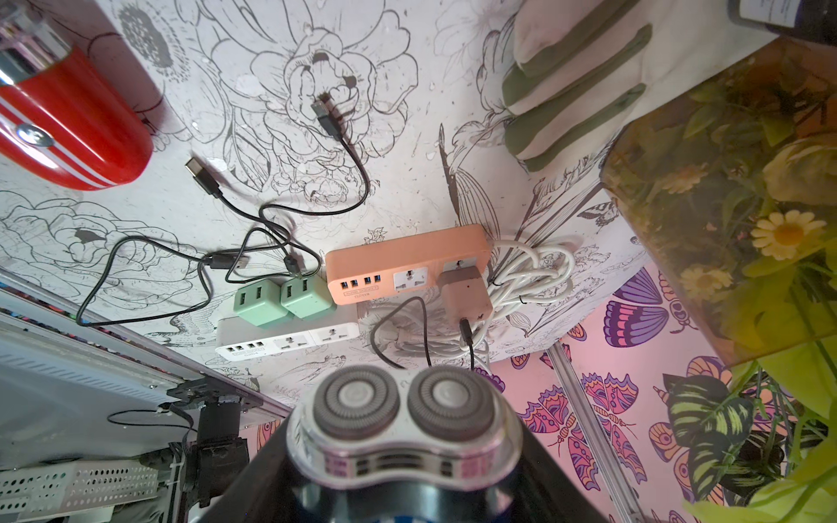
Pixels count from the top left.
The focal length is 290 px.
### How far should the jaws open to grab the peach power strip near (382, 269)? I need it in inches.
2.1

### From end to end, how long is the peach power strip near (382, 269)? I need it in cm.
15.4

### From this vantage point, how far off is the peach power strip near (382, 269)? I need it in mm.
269

